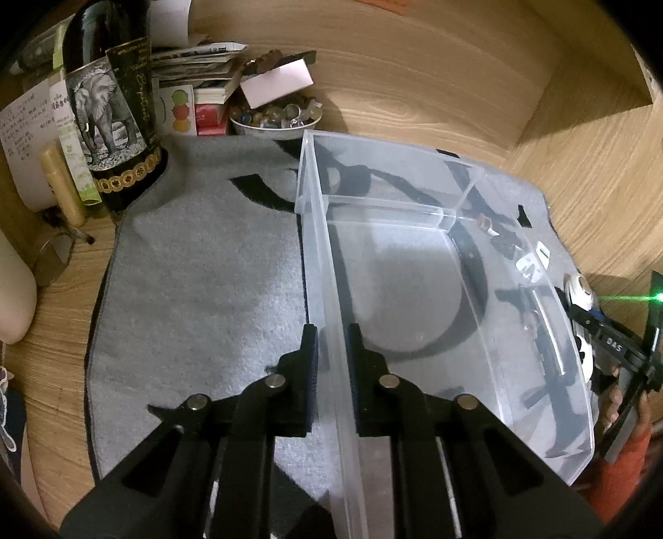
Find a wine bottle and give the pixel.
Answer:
(112, 104)

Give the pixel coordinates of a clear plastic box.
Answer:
(319, 232)

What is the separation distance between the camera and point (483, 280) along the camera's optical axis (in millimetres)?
192

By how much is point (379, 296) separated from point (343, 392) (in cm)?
10.9

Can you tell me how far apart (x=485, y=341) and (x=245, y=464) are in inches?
7.77

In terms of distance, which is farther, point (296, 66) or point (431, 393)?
point (296, 66)

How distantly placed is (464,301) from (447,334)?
0.04 metres

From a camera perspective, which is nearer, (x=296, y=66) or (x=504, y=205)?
(x=504, y=205)

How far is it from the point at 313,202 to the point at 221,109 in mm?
179

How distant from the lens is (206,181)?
0.20m

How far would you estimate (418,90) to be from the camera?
294 millimetres

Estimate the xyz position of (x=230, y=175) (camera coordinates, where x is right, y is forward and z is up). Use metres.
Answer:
(-0.094, 0.215, 0.087)

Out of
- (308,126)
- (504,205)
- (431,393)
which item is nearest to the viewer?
(431,393)

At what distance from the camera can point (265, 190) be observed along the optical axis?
0.710 ft

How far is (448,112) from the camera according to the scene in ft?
1.07

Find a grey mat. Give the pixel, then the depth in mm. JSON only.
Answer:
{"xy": [199, 270], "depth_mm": 164}

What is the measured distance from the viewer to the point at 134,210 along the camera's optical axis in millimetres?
154

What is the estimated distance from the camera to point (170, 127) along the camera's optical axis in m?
0.18

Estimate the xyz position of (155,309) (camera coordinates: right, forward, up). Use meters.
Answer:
(-0.119, 0.141, -0.029)

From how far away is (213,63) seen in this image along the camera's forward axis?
0.480 feet
